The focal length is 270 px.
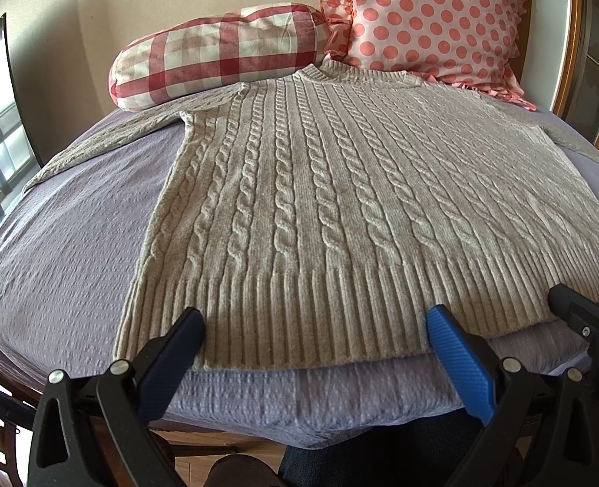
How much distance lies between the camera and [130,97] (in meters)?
0.365

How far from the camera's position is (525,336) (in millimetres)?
94

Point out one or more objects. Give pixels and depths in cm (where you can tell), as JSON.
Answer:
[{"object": "bed", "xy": [70, 231]}, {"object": "sweater", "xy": [317, 180], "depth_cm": 18.3}, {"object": "dotted pillow", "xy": [430, 14]}, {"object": "checked pillow", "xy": [213, 54], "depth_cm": 35.0}]

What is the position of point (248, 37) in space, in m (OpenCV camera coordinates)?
(-0.092, -0.344, 0.344)

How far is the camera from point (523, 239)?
13.1 cm

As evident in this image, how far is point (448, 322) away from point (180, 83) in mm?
497

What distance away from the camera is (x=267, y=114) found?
277 mm

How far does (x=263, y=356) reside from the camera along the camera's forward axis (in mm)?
103

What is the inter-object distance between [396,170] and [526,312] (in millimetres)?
136

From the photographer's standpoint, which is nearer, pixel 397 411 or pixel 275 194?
pixel 397 411

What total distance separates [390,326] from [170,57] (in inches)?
19.71

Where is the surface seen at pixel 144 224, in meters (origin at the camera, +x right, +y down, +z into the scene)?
(-0.114, -0.013, 0.172)

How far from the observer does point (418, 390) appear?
0.292 ft

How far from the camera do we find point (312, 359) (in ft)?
0.331

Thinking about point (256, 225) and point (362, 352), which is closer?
point (362, 352)

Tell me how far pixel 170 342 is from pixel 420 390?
0.098 m

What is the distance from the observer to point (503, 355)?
0.091 meters
